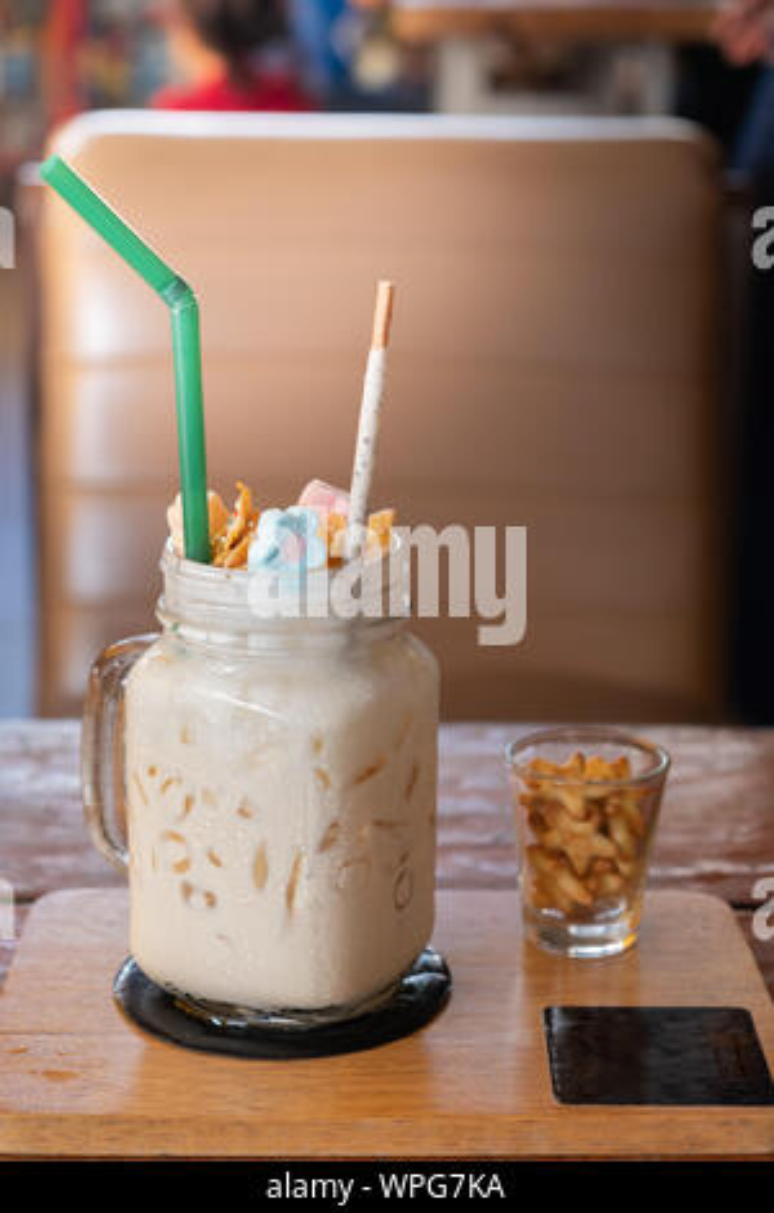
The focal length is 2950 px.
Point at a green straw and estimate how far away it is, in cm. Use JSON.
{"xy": [181, 336], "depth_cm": 75.8}
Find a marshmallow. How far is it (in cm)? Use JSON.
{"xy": [287, 540], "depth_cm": 75.0}
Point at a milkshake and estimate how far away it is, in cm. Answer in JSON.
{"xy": [279, 801], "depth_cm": 76.1}
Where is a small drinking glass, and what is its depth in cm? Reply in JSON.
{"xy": [584, 834], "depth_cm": 84.7}
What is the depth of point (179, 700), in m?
0.77
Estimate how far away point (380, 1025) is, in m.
0.79
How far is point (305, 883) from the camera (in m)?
0.77
